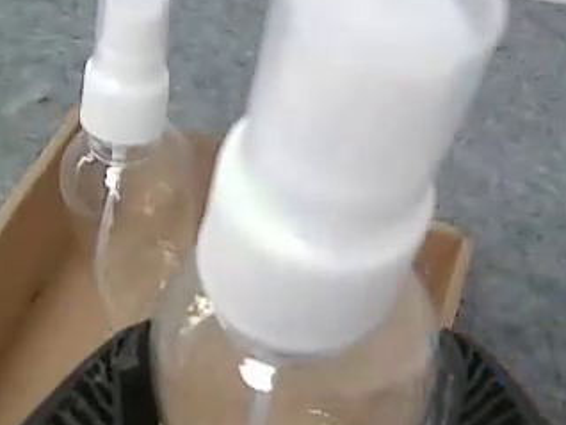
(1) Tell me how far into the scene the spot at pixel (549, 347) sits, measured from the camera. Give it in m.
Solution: approx. 0.366 m
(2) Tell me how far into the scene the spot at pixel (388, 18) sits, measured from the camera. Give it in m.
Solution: approx. 0.068 m
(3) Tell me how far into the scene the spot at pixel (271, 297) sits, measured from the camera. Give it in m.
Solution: approx. 0.093 m
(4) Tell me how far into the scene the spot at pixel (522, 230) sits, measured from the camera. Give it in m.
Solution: approx. 0.401 m
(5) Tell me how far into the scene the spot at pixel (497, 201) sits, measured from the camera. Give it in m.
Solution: approx. 0.410 m
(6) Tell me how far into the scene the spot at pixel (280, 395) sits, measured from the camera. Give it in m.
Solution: approx. 0.110 m
